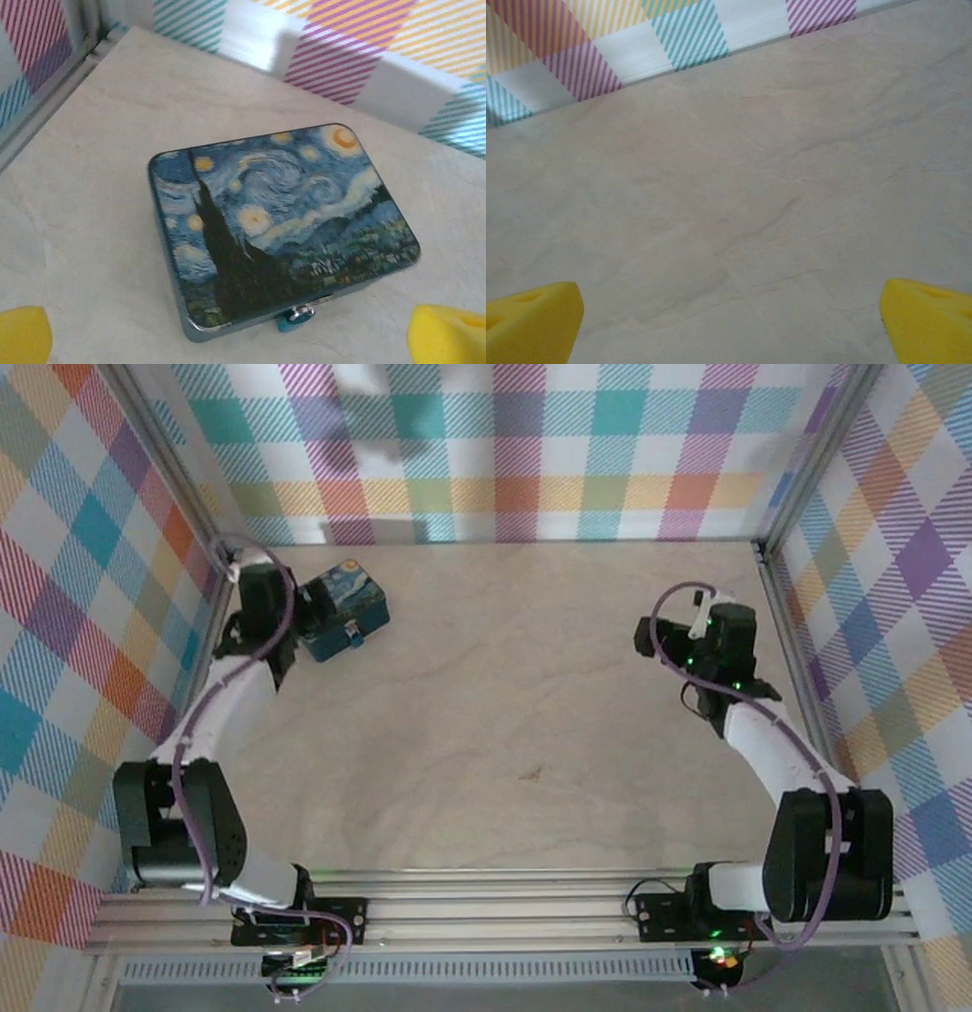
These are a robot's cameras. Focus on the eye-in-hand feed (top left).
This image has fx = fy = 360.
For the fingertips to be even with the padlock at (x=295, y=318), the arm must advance 12.2 cm.
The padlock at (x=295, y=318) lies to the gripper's right.
